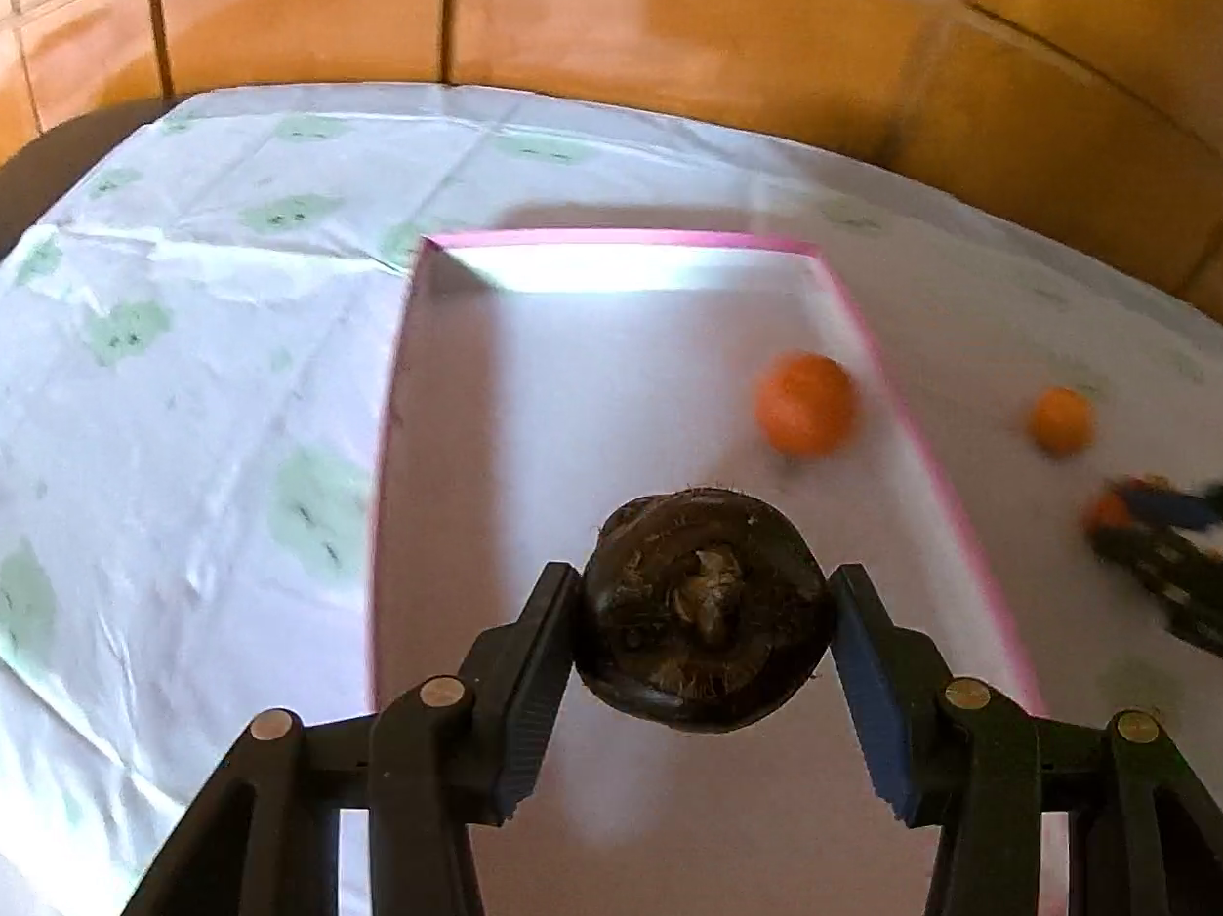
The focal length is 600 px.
Robot gripper fingers open to 3 in: is the round orange seen at (806, 400) narrow enough to fit between them?
1. No
2. Yes

2.

In relation to the round orange seen at (806, 400), is the pink-rimmed box seen at (568, 374) right or left in the image?
1. right
2. left

2.

